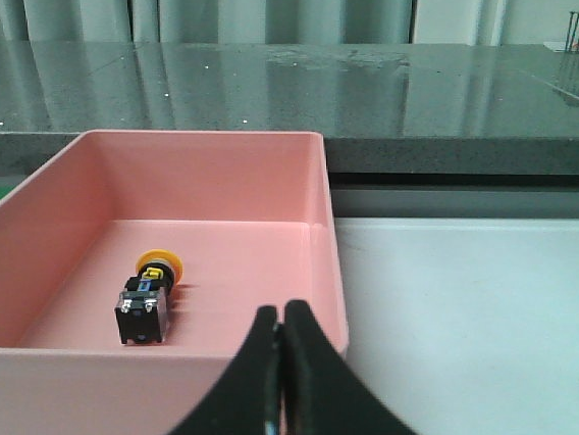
Do I correct left or right to get aligned with the pink bin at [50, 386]?
left
Moving forward 5 inches along where it's aimed, does the hand stay short of the pink bin?
no
how far up or down should you move the gripper, in its own frame, to line up on the pink bin? A rough figure will do. Say it as you would aloud.
four inches down
